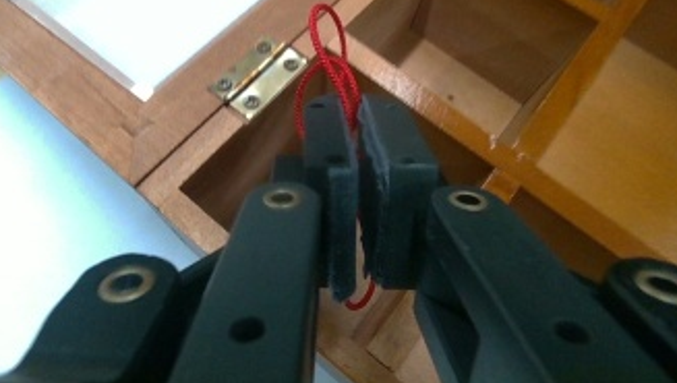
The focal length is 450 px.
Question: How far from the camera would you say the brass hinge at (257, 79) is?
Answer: 119mm.

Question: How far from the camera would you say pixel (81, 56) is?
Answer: 122mm.

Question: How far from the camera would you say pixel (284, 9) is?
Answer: 129mm.

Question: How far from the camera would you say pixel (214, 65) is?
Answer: 120mm.

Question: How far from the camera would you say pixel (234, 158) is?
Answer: 120mm.

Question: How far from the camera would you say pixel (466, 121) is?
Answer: 119mm.

